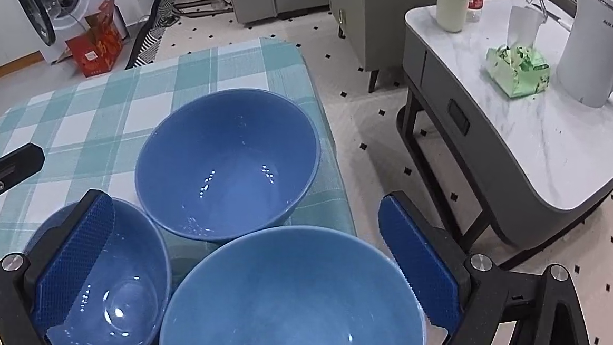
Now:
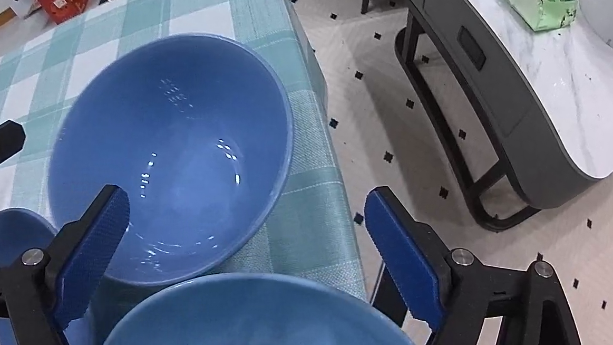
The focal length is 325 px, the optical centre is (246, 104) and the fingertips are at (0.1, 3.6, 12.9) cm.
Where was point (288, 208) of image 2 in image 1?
[307, 217]
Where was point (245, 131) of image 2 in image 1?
[280, 161]
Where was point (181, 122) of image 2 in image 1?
[232, 154]
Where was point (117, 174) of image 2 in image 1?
[170, 198]
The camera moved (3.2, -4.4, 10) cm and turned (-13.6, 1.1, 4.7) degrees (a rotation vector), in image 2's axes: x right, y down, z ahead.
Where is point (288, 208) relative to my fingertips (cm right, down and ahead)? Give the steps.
Same point in image 1: (307, 217)
Lens distortion: small
Corrected for the turn = (307, 217) rotated by (13.6, -1.1, -4.7) degrees = (303, 131)
Shift in y = 131 - 208 = -77 px
Pixels from centre = 131 - 104 = 27 px
Depth = (focal length * move down - pixels from centre * move ahead) / shift = (325 * (-4.4) - 27 * 10) / (-77) = (-1430 - 270) / (-77) = -1700 / (-77) = 22.1 cm
Right of the camera: about 3.0 cm
Down from the camera: about 7.4 cm
Offset = (right, down, depth) - fingertips = (3.0, 7.4, 22.1) - (0.1, 3.6, 12.9) = (2.9, 3.8, 9.2) cm
Would closing now pinch that exact spot? no
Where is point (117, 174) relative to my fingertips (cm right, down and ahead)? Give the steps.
Same point in image 1: (170, 198)
Lens distortion: too large to triangulate
Depth: about 23.2 cm
Right of the camera: about -10.0 cm
Down from the camera: about 5.4 cm
Offset = (right, down, depth) - fingertips = (-10.0, 5.4, 23.2) - (0.1, 3.6, 12.9) = (-10.1, 1.8, 10.3) cm
Would closing now pinch that exact spot? no
